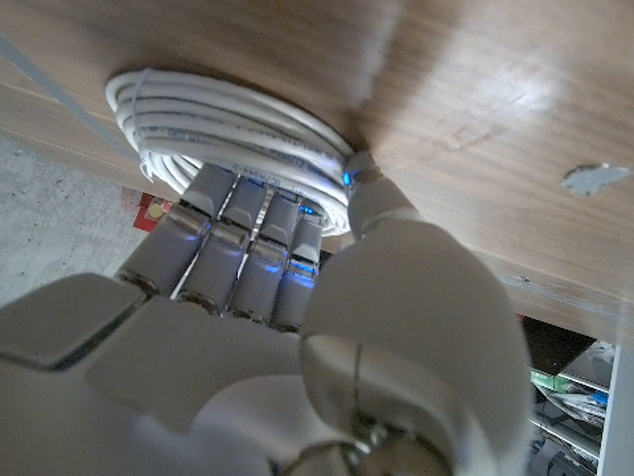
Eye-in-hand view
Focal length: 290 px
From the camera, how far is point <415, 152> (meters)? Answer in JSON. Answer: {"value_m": 0.134}
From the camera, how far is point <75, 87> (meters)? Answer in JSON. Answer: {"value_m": 0.165}
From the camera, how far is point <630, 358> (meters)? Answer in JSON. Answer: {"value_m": 1.544}
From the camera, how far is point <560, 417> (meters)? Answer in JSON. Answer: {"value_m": 1.940}
